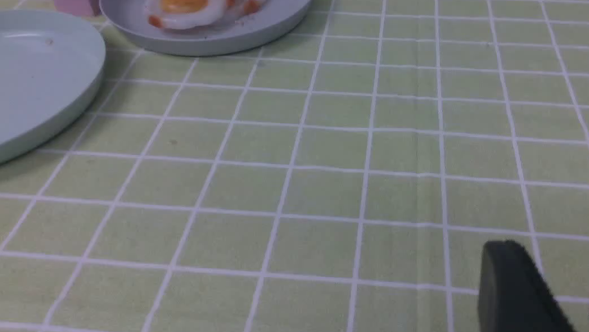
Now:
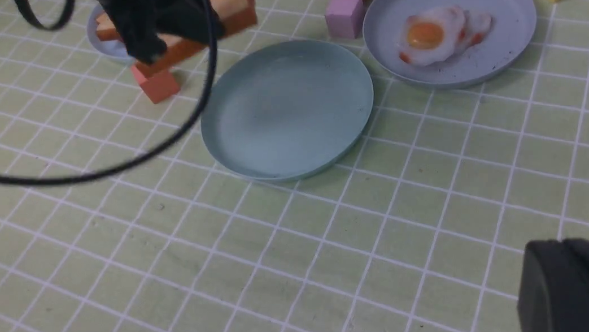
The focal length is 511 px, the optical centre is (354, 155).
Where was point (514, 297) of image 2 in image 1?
[314, 278]
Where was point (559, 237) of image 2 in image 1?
[365, 194]
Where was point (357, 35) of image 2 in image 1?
[95, 9]
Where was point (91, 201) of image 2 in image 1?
out of view
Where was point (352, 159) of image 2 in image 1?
[69, 140]
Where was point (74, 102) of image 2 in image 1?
out of view
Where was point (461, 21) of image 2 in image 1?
out of view
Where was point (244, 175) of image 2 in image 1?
out of view
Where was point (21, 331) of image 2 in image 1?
out of view
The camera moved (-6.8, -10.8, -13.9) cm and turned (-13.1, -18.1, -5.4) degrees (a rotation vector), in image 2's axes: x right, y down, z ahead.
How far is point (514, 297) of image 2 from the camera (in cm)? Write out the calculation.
In image 1: (314, 278)
Lens distortion: small
Corrected for the turn = (314, 278) rotated by (13.1, 18.1, 5.4) degrees = (471, 163)
Parallax in y = 163 - 297 = -134 px
Pixels from centre = 163 - 155 = 8 px
Depth = (focal length · move down - pixels from centre · move ahead) / parallax = (511 · (-10.8) - 8 · (-13.9)) / (-134) = (-5518.8 - (-111.2)) / (-134) = -5407.6 / (-134) = 40.4 cm
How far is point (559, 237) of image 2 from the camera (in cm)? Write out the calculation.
In image 1: (365, 194)
Lens distortion: small
Corrected for the turn = (365, 194) rotated by (13.1, 18.1, 5.4) degrees = (536, 83)
Parallax in y = 83 - 237 = -154 px
Pixels from centre = 83 - 155 = -72 px
Depth = (focal length · move down - pixels from centre · move ahead) / parallax = (511 · (-10.8) - (-72) · (-13.9)) / (-154) = (-5518.8 - 1000.8) / (-154) = -6519.6 / (-154) = 42.3 cm
